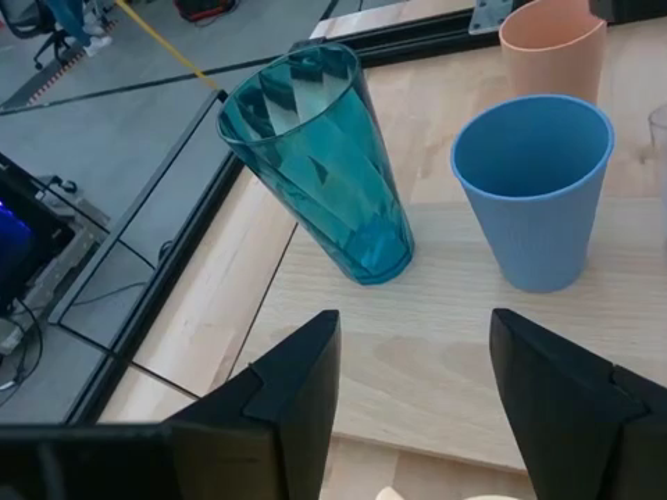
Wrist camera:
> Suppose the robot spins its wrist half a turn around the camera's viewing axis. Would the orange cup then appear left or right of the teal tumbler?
left
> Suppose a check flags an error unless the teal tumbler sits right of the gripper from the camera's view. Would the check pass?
no
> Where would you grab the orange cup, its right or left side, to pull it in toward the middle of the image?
left
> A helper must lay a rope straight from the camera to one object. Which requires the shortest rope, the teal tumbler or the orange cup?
the teal tumbler
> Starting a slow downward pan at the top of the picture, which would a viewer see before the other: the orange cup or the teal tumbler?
the orange cup
